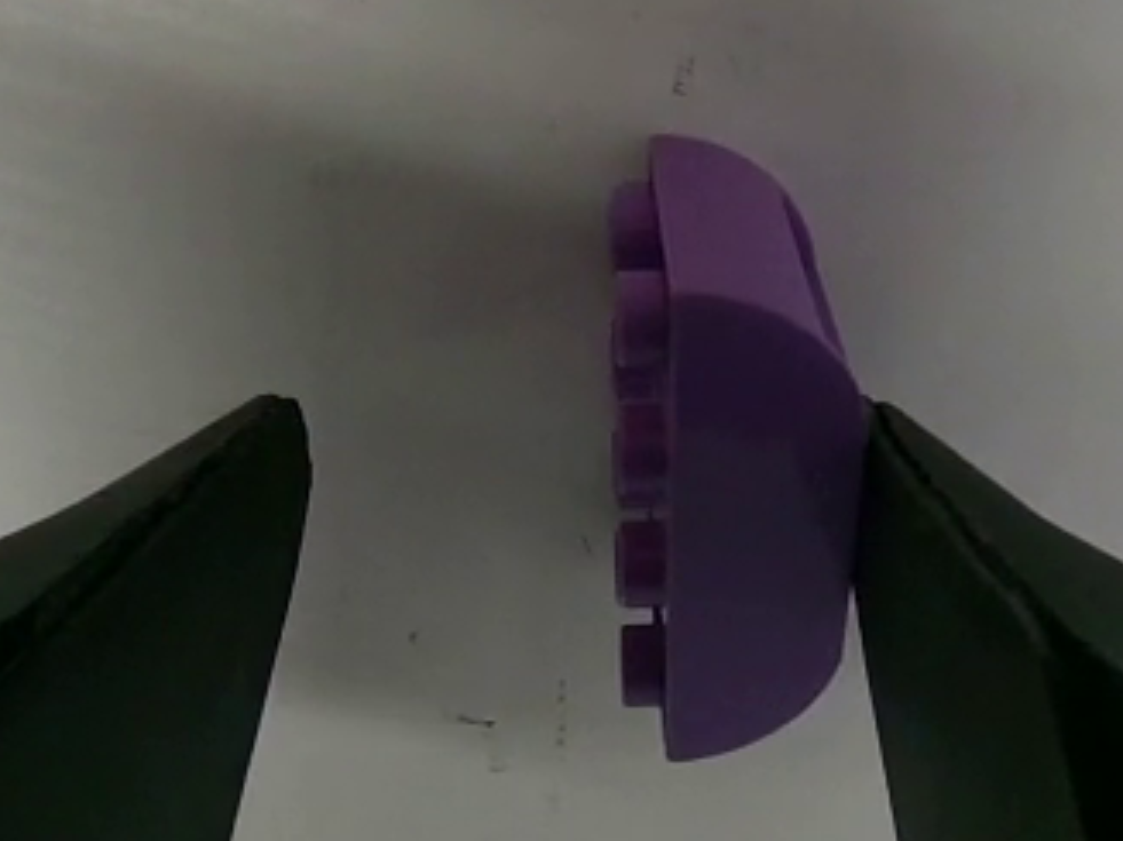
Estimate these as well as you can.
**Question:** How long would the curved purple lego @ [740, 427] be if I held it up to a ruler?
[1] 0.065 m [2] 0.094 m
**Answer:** [1]

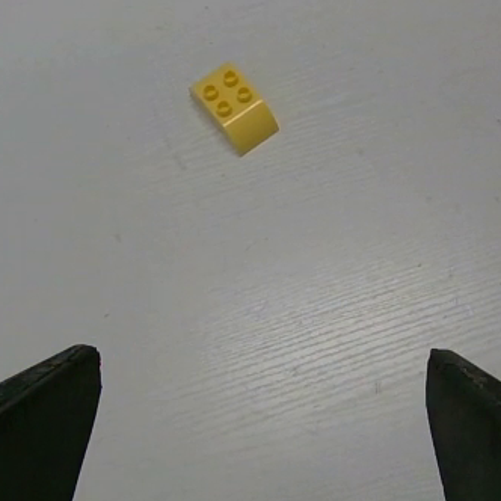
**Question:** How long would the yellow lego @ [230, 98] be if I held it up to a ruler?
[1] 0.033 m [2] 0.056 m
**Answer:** [2]

